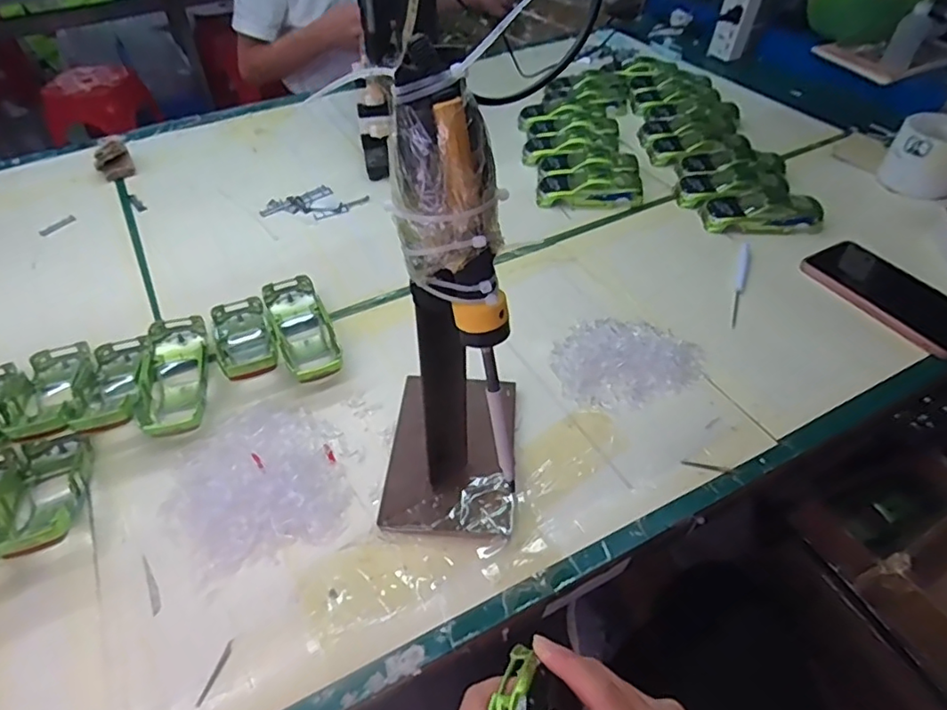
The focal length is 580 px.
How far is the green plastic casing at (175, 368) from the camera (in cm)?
53.2
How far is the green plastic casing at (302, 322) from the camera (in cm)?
56.8
